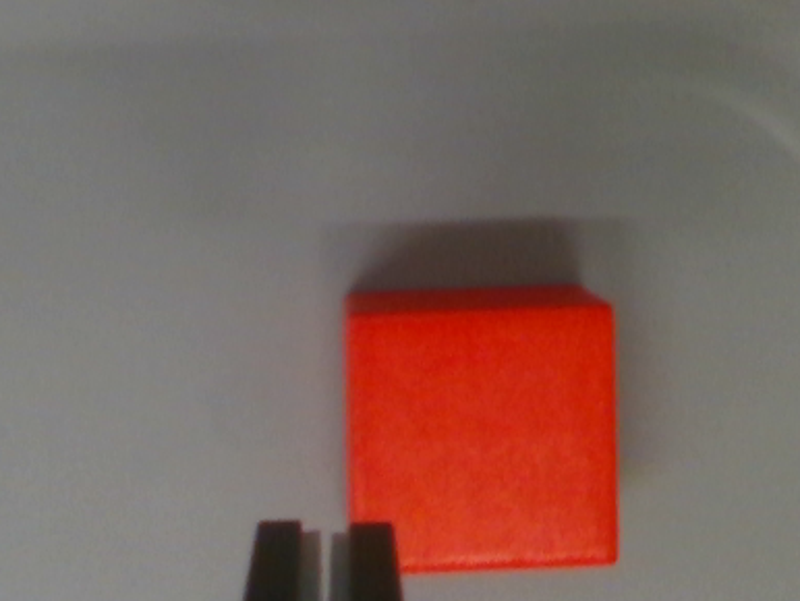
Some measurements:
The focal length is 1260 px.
the red block grasp width - 45mm
the red block distance from lens - 211mm
